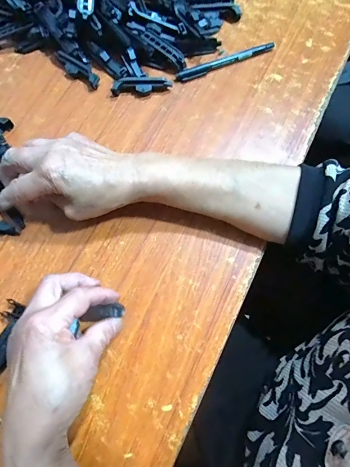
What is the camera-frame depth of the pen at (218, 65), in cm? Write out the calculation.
Edge pixels: (175, 78), (274, 45)
True span across the line of sight ~ 13.7 cm
Span in the image = sqrt((274 - 175)**2 + (78 - 45)**2) = 104 px
Focal length ~ 320 px
Depth = focal length * true span / span in the image = 320 * 13.7 / 104 = 42.2 cm
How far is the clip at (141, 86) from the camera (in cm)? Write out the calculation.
Edge pixels: (112, 86), (172, 85)
True span across the line of sight ~ 7.7 cm
Span in the image = sqrt((172 - 112)**2 + (86 - 85)**2) = 60 px
Depth = focal length * true span / span in the image = 320 * 7.7 / 60 = 41.1 cm
